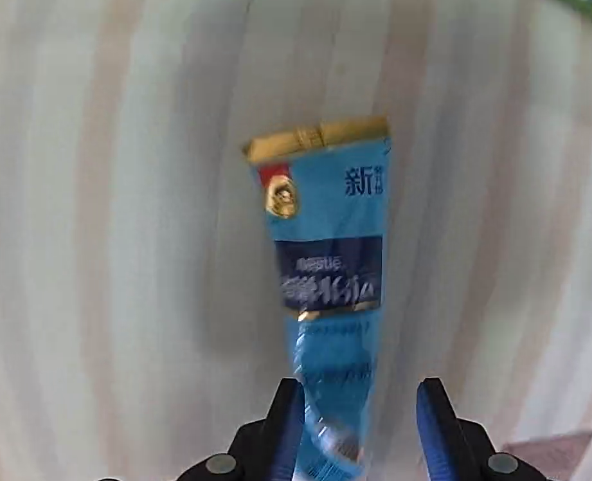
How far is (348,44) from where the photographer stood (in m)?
0.101

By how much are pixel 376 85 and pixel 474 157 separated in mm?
38

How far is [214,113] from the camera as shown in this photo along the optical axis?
0.102m

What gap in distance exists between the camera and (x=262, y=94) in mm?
102

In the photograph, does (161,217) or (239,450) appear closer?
(239,450)

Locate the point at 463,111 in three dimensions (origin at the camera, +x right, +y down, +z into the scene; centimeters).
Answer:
(4.9, -4.0, 10.7)

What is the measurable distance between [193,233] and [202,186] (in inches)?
0.53

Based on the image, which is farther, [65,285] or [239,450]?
[65,285]

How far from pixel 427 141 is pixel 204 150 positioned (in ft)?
0.208

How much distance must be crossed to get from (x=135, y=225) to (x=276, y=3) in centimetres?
7.3

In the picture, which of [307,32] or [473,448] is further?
[307,32]

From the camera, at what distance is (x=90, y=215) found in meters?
0.105

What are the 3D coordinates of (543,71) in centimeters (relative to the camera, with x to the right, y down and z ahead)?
(7.9, -6.0, 10.5)

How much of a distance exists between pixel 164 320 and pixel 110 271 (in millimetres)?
22

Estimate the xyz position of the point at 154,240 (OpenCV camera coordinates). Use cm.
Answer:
(-4.1, -0.1, 10.8)

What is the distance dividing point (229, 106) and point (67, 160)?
50 millimetres

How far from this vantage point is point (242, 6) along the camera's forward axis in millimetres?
95

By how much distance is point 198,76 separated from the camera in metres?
0.099

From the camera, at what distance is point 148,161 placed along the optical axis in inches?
4.06

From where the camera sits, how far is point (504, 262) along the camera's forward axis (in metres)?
0.119

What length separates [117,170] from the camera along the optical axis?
0.103 meters
